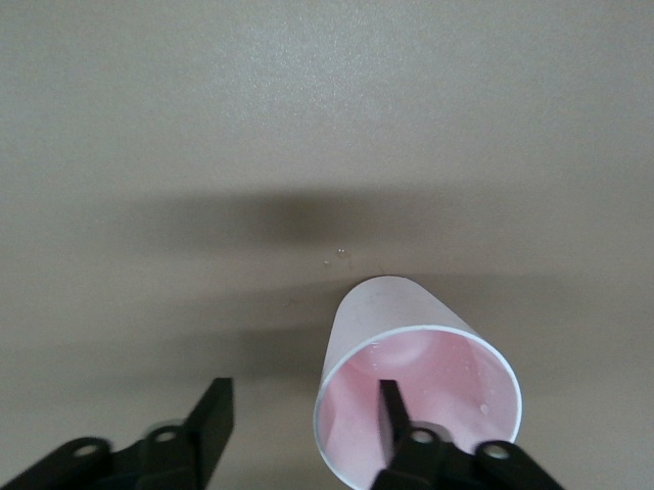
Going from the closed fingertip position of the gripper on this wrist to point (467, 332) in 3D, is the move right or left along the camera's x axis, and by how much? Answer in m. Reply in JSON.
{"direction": "right", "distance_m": 0.061}

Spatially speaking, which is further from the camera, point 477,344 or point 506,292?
point 506,292

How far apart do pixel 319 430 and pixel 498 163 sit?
0.509 feet

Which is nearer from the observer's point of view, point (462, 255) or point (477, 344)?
point (477, 344)

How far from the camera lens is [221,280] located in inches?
8.55

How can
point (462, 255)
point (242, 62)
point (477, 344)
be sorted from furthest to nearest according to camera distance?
point (462, 255) → point (242, 62) → point (477, 344)

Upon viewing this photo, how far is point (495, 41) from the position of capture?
188 mm

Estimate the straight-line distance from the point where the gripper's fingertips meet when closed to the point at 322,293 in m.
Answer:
0.068

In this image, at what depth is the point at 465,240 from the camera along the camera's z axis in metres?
0.215

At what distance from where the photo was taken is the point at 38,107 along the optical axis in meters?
0.191

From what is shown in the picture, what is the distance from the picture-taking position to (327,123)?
19.7 centimetres

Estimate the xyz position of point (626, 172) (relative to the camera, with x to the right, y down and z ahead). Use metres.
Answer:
(0.157, -0.041, 0.207)

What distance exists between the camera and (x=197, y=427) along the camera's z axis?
12.1cm

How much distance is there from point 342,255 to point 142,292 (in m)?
0.112

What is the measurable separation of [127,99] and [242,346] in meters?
0.143

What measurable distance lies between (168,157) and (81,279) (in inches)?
3.33

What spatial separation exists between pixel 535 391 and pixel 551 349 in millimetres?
29

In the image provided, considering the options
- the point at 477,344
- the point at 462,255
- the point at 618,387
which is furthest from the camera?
the point at 618,387

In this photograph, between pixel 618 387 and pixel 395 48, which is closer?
pixel 395 48

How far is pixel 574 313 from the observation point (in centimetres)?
22.9

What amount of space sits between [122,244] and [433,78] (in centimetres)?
18.2

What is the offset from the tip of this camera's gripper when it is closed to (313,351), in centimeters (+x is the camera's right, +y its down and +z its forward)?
(0.0, -0.3, 6.6)

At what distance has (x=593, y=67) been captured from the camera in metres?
0.193

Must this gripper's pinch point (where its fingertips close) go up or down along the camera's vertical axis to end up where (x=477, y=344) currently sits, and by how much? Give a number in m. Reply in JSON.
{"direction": "up", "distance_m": 0.023}

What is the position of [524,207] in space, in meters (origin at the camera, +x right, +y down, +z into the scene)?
(0.104, -0.022, 0.211)

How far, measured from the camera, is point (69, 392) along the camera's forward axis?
9.20 inches

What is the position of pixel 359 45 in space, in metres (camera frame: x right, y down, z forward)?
(0.014, -0.097, 0.187)
